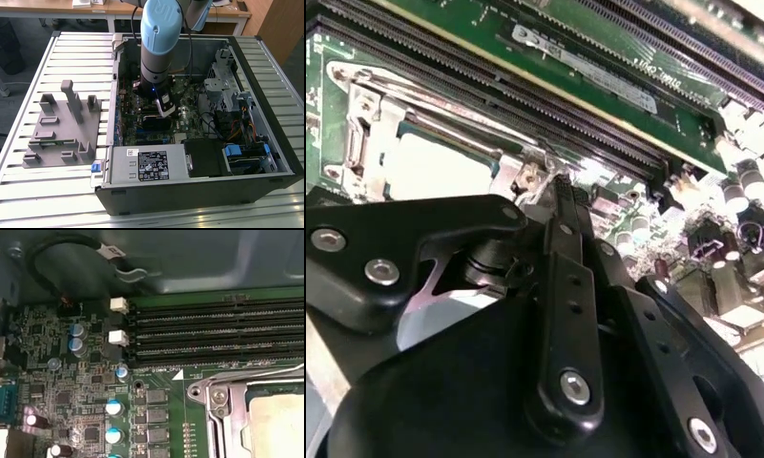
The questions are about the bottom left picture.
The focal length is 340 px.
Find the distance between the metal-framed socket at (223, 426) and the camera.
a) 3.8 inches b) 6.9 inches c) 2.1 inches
b)
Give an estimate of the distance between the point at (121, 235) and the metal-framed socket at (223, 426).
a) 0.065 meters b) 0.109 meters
b)
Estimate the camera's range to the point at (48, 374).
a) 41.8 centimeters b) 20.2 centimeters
b)
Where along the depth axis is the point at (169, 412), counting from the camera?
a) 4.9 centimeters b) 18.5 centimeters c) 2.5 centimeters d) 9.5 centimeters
b)
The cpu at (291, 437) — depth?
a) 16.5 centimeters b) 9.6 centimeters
a)
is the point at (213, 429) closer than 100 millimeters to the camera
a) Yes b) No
b)
